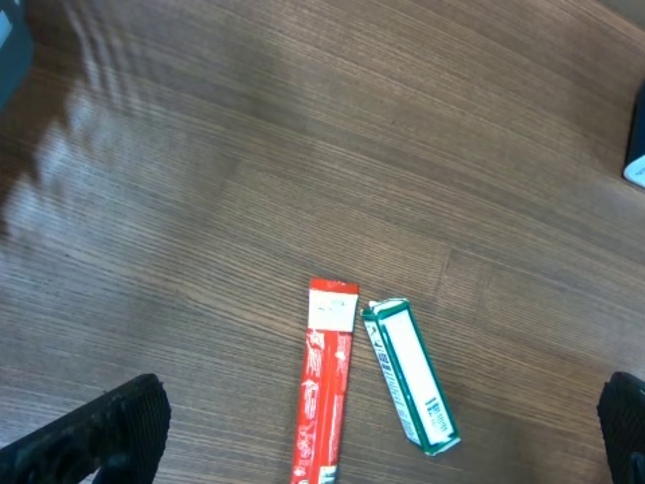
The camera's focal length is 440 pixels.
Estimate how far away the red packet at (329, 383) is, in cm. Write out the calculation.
Actual size ≈ 2.8 cm
Endpoints: (302, 380), (346, 385)
Apparent size = sqrt((346 - 302)^2 + (385 - 380)^2) = 44 px
Distance = focal length * actual size / apparent size = 440 * 2.8 / 44 = 28.0 cm
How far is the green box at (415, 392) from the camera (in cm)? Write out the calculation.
Actual size ≈ 9.9 cm
Endpoints: (381, 302), (439, 452)
Apparent size = sqrt((439 - 381)^2 + (452 - 302)^2) = 161 px
Distance = focal length * actual size / apparent size = 440 * 9.9 / 161 = 27.1 cm
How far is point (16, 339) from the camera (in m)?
0.242
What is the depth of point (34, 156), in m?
0.258
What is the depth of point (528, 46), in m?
0.376
